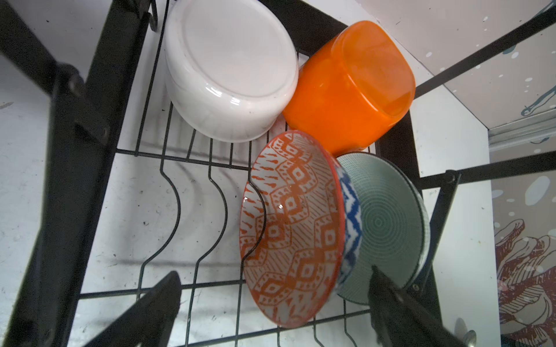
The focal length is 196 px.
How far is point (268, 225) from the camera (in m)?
0.170
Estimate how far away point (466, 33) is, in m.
0.381
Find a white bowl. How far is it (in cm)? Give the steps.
Position in the image: (228, 69)
Edges: (168, 71), (297, 71)
Size in pixels = 297 - 168 = 129 px
Physical size ≈ 9.8 cm
Distance from the camera = focal length · physical size / size in pixels = 196 · 9.8 / 129 = 14.9 cm
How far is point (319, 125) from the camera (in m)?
0.187
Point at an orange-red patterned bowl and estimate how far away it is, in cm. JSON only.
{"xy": [291, 229], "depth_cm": 15.6}
